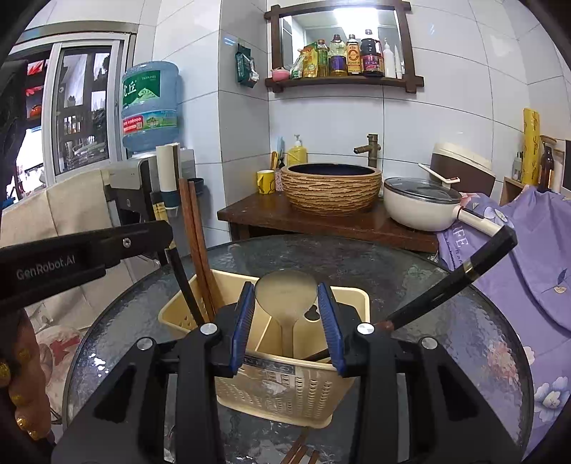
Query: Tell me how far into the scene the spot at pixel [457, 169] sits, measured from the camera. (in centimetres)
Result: Roughly 59 centimetres.
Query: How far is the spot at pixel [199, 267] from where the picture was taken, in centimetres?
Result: Around 17 centimetres.
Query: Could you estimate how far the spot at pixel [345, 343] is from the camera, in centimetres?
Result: Roughly 7 centimetres from the viewpoint.
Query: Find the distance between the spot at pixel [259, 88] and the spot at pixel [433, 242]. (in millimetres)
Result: Looks like 1016 millimetres.
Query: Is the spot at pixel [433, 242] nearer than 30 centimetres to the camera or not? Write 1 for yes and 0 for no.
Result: 0
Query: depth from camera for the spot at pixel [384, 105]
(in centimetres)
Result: That's 82 centimetres.
